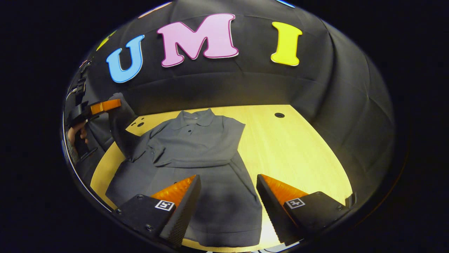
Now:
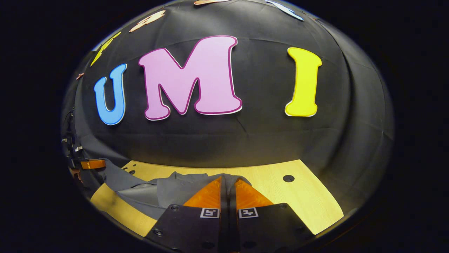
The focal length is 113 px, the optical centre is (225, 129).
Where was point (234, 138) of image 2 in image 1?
[233, 78]
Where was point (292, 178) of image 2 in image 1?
[283, 115]
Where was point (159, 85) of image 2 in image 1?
[176, 43]
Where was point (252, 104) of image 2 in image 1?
[246, 53]
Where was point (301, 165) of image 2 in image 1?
[292, 109]
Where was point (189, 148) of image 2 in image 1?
[197, 87]
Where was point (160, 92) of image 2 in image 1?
[176, 47]
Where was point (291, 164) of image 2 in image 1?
[282, 107]
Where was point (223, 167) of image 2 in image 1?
[224, 105]
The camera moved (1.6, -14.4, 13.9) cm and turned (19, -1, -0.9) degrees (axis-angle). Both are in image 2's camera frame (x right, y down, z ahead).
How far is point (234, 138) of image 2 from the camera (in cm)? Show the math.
Match in image 1: (233, 78)
Lens distortion: too large to triangulate
Estimated depth ≈ 41.6 cm
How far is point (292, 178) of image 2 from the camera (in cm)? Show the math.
Match in image 1: (283, 115)
Lens distortion: too large to triangulate
Estimated depth ≈ 37.9 cm
